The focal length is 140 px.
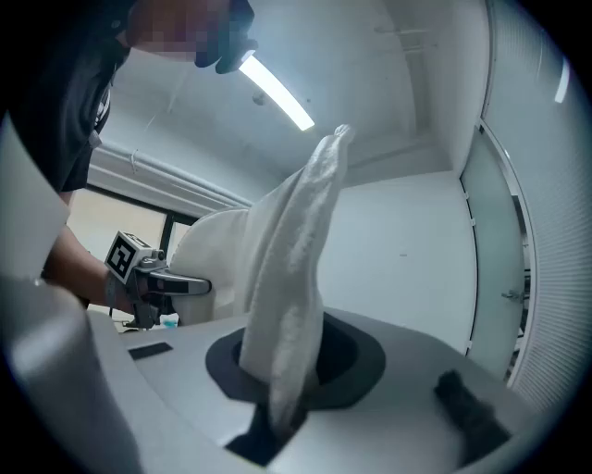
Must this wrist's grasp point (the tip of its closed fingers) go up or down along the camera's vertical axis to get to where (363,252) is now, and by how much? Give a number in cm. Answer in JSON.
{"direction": "down", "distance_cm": 17.1}

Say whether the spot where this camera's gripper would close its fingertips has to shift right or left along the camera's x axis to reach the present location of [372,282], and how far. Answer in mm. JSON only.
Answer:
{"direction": "right", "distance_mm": 1017}

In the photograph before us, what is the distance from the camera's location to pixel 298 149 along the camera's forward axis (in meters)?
2.50

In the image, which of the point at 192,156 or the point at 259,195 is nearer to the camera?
the point at 192,156

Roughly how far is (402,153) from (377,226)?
1.44 metres

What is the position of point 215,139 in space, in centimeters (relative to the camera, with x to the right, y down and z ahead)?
(-140.2, -166.1, 189.6)

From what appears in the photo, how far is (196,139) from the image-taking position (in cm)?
166.7

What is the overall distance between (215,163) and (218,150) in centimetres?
26.6

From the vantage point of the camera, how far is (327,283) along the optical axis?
209.0 centimetres

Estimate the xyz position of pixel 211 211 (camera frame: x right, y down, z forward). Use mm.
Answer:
(-1394, -407, 2043)

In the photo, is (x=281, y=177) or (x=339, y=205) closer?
(x=339, y=205)

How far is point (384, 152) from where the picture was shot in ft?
6.59

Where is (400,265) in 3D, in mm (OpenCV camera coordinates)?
(1323, 366, 1524)

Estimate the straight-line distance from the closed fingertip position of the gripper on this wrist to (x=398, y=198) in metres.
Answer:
2.23

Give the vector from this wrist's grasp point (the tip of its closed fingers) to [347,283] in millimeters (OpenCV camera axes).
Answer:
(734, 632, 1799)

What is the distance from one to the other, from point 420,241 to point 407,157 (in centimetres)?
144.7

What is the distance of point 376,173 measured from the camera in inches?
82.96

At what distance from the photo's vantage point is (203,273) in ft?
0.62

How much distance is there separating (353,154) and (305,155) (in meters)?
0.96

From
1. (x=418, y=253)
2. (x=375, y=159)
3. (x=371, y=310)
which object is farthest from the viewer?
(x=375, y=159)

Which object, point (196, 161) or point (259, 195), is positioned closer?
point (196, 161)

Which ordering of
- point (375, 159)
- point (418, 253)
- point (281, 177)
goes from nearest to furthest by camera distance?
point (418, 253), point (375, 159), point (281, 177)

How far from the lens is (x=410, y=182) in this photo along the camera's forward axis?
1610 millimetres

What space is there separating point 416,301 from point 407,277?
322 millimetres

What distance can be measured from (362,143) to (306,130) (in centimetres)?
115.1

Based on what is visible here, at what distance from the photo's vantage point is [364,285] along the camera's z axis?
5.737 feet

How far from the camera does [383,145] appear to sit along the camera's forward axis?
2.03 m
